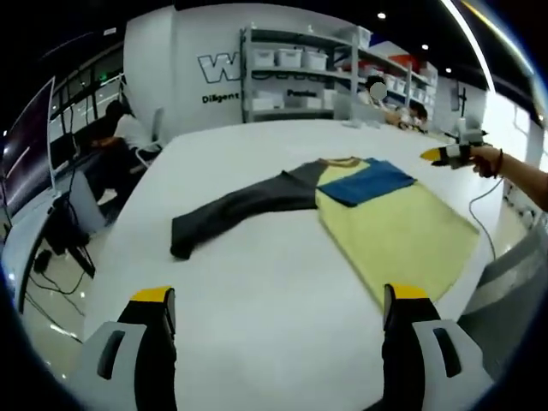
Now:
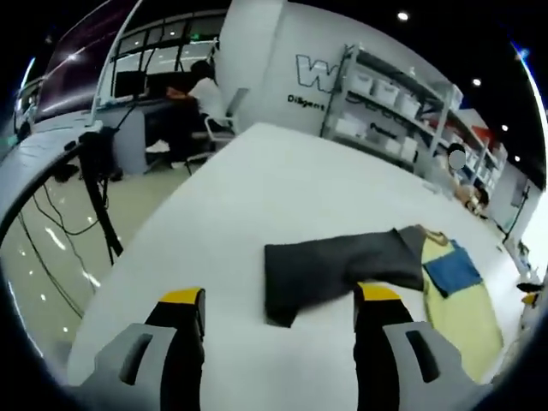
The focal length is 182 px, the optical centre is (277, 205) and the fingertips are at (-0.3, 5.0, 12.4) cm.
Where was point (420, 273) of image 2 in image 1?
[313, 195]
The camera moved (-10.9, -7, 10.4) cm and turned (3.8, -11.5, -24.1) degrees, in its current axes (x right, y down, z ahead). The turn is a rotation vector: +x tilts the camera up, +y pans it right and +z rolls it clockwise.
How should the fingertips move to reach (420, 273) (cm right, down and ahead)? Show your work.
Match in image 1: (313, 195)
Lens distortion: too large to triangulate
Estimated depth ≈ 21.9 cm
Right of the camera ≈ 24.0 cm
Down from the camera ≈ 11.5 cm
Offset = (right, down, depth) - fingertips = (24.0, 11.5, 21.9) - (-0.3, 5.0, 12.4) = (24.3, 6.5, 9.5) cm
Would closing now pinch that exact spot? no
